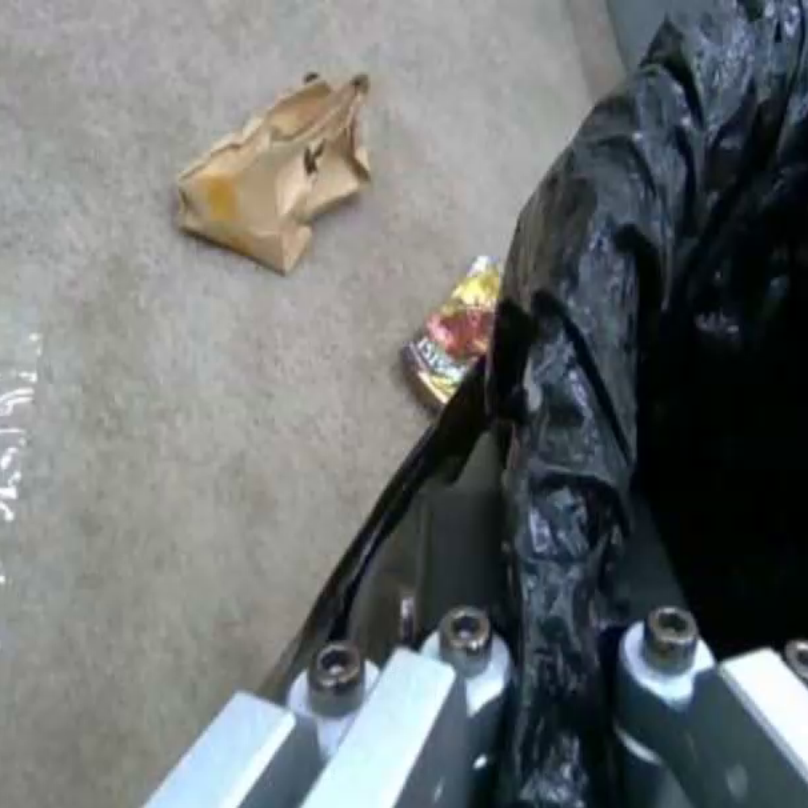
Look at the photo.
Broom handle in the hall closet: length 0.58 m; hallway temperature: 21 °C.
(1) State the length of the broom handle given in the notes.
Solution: 0.58 m
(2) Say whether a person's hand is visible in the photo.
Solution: No, none is visible.
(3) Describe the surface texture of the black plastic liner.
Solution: Shiny and wrinkled
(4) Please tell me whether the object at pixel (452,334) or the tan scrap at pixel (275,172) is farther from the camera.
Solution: the object at pixel (452,334)
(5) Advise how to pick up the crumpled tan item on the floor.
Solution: Pinch it gently by a raised fold so it doesn't tear.
